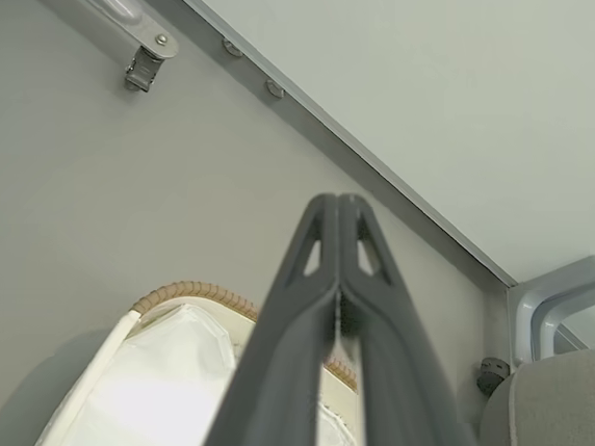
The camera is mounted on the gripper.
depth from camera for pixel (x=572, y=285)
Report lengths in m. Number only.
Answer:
0.856
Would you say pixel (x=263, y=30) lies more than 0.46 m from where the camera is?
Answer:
Yes.
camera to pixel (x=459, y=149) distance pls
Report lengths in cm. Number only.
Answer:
74.1
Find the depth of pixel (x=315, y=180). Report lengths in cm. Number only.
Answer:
80.1
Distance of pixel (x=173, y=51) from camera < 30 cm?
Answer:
No.
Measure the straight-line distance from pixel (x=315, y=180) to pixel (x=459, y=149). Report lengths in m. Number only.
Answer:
0.225
